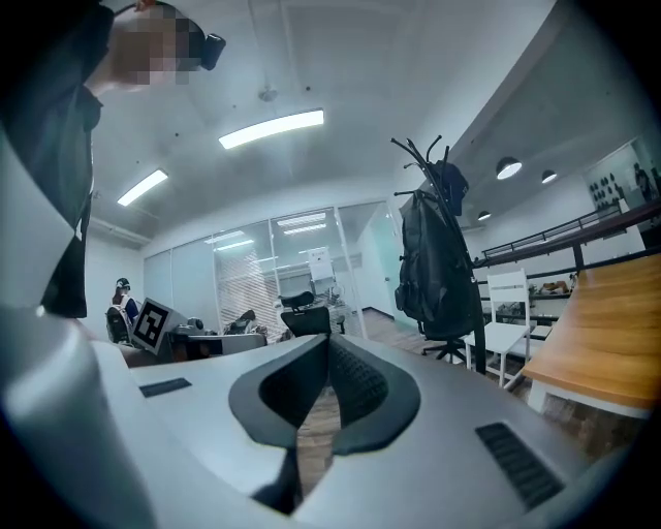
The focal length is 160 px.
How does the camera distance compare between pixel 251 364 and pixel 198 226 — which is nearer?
pixel 251 364

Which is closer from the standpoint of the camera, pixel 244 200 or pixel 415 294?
pixel 415 294

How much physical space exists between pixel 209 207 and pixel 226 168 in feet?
2.437

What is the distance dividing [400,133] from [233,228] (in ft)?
9.757

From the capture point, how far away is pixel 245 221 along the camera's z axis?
2.230 m

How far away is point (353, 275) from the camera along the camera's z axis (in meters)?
2.188

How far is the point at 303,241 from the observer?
231.7 centimetres

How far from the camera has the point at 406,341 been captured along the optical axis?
2.059 m

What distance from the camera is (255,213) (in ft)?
7.422

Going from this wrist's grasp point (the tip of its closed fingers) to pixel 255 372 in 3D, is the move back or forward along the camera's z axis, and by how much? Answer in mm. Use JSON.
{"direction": "back", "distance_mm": 49}

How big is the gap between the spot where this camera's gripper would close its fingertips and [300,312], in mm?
1323

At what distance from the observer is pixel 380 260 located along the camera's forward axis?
288.5 cm

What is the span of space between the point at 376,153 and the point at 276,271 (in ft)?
8.269

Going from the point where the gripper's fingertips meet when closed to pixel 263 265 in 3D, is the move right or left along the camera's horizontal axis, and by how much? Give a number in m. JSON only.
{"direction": "left", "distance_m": 0.999}

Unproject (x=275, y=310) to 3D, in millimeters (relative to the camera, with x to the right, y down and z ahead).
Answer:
(-798, 685, 2039)

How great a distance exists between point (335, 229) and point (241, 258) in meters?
1.503

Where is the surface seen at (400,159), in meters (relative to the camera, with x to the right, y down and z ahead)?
(1.106, -1.669, 2.195)

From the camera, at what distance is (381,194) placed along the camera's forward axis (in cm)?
242.6

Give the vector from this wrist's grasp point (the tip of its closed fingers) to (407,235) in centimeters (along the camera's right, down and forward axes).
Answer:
(33.6, -16.8, 54.2)

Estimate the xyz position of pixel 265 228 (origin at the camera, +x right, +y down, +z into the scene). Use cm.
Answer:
(-102.3, -49.2, 225.7)

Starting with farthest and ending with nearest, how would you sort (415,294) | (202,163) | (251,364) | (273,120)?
(202,163), (273,120), (415,294), (251,364)

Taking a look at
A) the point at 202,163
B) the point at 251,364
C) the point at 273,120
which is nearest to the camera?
the point at 251,364

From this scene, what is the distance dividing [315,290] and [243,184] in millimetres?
2114

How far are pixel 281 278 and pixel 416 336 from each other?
2.209 metres

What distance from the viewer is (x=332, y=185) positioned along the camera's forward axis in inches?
94.65

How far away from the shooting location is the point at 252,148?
1.861m

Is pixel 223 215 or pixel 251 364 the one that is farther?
pixel 223 215
